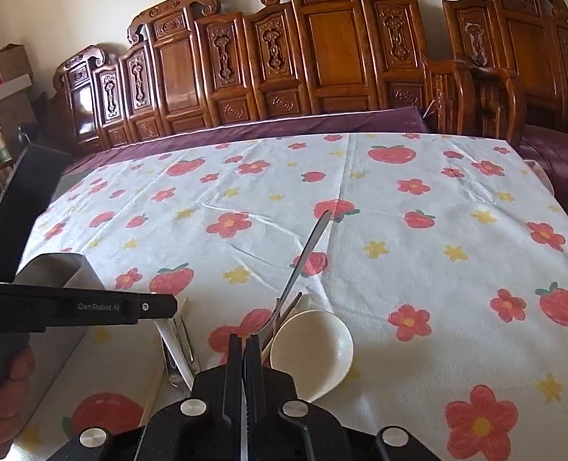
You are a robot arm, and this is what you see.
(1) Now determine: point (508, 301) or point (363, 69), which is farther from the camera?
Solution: point (363, 69)
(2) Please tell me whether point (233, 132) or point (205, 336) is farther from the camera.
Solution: My answer is point (233, 132).
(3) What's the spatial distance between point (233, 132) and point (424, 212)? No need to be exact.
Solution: roughly 949 millimeters
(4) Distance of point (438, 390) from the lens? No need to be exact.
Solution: It's 173 millimeters away.
